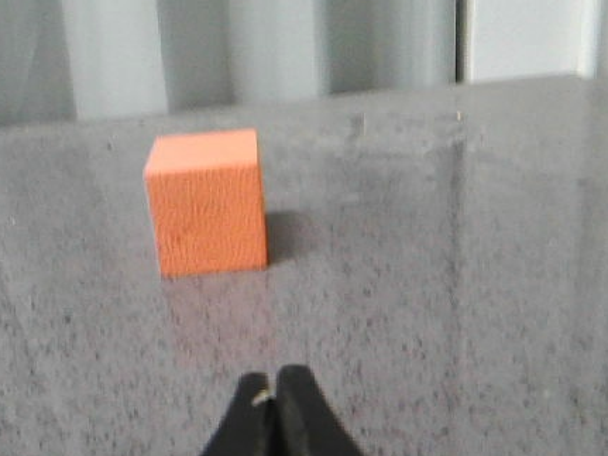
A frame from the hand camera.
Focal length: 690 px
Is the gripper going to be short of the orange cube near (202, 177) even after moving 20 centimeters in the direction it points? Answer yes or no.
yes
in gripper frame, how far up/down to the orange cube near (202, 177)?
2.7 centimeters down
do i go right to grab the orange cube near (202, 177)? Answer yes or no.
no
